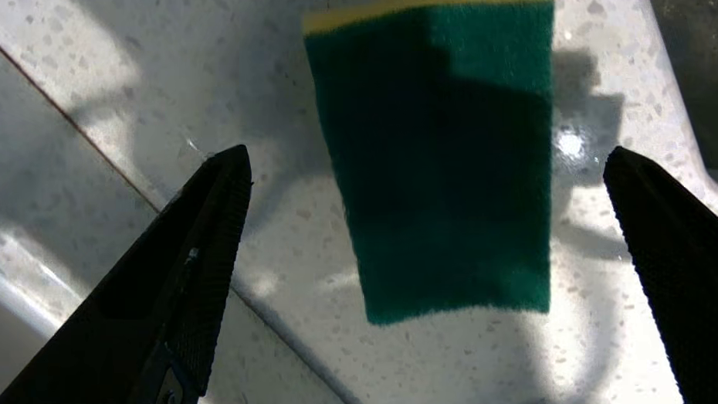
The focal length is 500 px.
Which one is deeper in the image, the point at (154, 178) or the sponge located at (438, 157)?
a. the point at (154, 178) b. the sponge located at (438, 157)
a.

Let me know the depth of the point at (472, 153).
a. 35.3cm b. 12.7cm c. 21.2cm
b.

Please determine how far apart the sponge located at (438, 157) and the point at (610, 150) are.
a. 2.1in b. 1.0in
a.

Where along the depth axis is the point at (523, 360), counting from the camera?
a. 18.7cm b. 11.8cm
a.

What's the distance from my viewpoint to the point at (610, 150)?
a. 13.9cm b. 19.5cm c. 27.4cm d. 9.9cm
a.

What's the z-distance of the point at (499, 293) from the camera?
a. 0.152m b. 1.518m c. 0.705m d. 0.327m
a.

